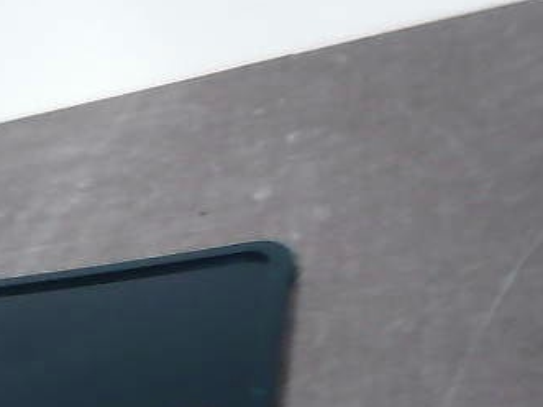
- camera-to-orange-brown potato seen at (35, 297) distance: Not in this picture
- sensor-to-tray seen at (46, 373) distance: 35.2 centimeters
